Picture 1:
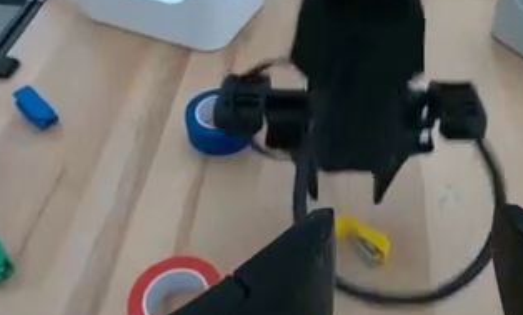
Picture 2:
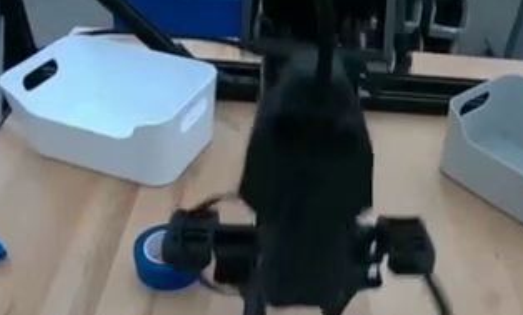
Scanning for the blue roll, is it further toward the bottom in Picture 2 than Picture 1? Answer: yes
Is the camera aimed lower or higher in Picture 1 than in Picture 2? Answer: lower
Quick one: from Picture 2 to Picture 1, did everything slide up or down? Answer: up
